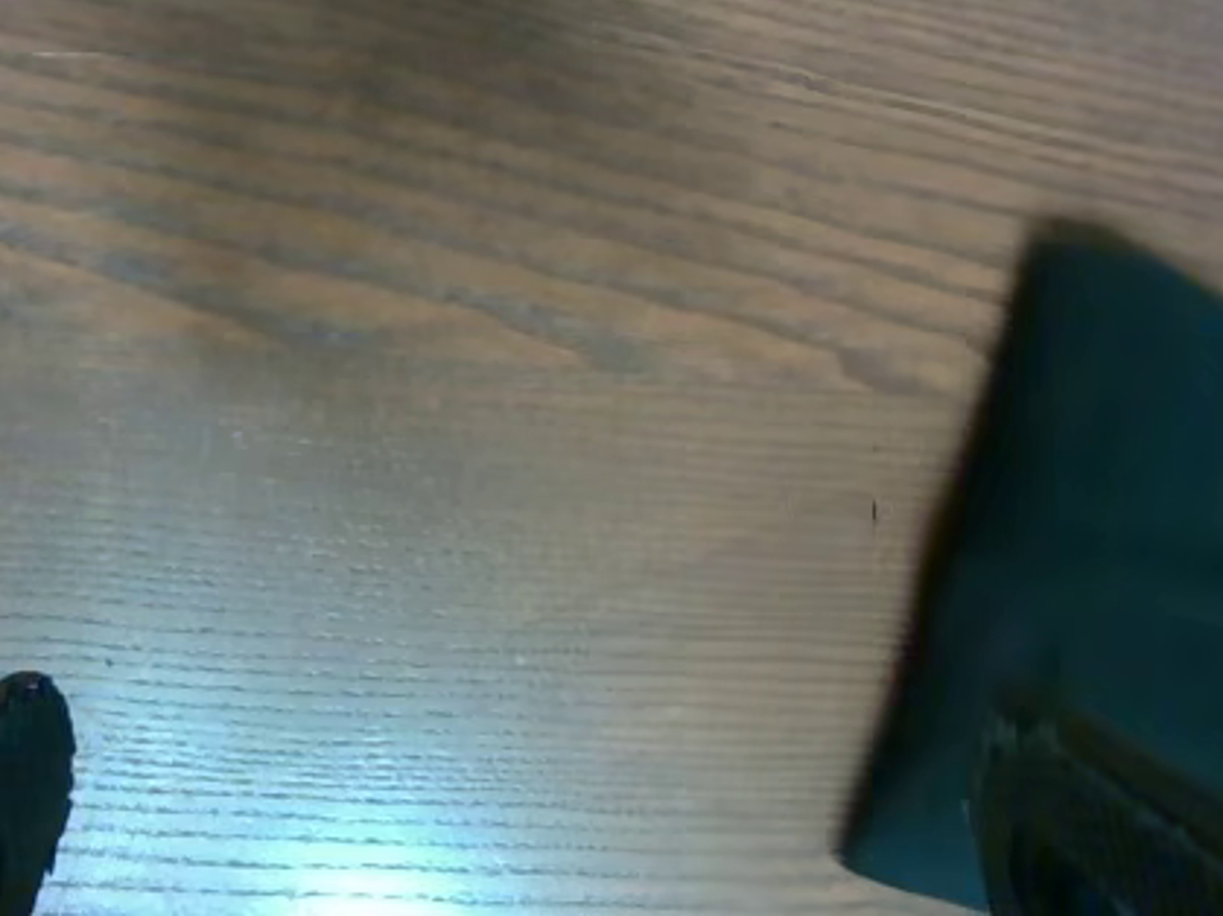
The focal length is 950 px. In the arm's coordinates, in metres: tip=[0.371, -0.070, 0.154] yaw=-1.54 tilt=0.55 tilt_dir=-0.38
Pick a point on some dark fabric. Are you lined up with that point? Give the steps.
Dark fabric: at (1183, 532)
Going straight down, the gripper lands at: (357, 545)
Gap right in the image ≈ 0.266 m
Gap up in the image ≈ 0.000 m
Image right, in the arm's axes = (cos(yaw), sin(yaw)) = (cos(-1.54), sin(-1.54)) = (0.031, -1.000)
Image up, in the arm's axes = (-sin(yaw), cos(yaw)) = (1.000, 0.031)
Move = gap right × image right + gap up × image up = 0.266 × (0.031, -1.000) + 0.000 × (1.000, 0.031) = (0.008, -0.266) m
Goal = tip + move = (0.371, -0.070) + (0.008, -0.266) = (0.379, -0.336) m
Length of the move = √(0.008² + (-0.266)²) = 0.266 m
Lined up (within 0.02 m)? 0.266 ≥ 0.02, so no
